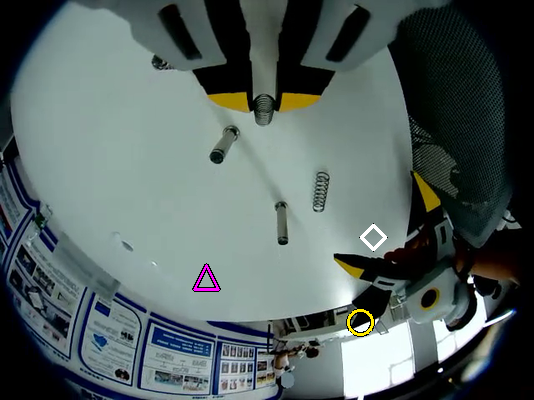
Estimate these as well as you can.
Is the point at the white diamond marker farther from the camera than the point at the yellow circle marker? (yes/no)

No

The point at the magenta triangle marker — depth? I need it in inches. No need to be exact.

15

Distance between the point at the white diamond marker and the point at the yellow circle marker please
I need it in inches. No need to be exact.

16

